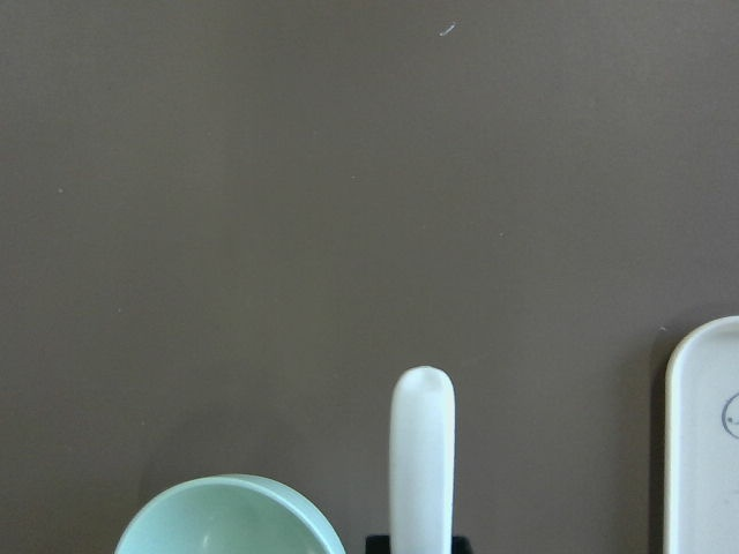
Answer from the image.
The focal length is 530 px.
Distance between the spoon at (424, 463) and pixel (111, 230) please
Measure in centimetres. Somewhere around 29.7 centimetres.
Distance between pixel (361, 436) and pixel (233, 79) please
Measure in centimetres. Somewhere around 23.9 centimetres.
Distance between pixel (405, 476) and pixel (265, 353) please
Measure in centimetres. Somewhere around 20.0 centimetres.
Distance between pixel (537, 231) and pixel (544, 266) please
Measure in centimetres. Somewhere around 2.0 centimetres.
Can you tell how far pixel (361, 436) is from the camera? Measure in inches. Roughly 12.3 inches from the viewpoint.
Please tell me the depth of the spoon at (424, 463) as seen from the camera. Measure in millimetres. Around 142 millimetres.
